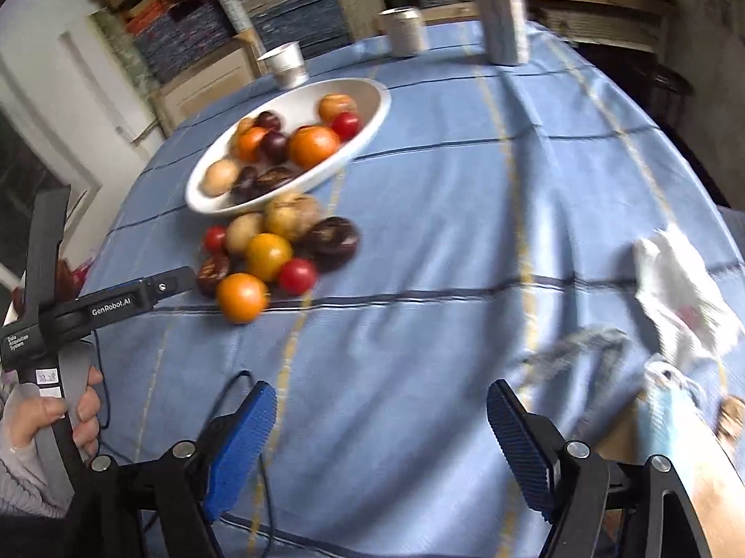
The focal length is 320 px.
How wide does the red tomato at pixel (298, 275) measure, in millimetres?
27mm or so.
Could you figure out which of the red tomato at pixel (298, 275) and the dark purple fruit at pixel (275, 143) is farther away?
I'd go with the dark purple fruit.
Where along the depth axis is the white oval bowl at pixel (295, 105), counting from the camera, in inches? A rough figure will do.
Around 15in.
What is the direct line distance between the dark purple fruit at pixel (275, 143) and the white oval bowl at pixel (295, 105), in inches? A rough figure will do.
About 5in apart.
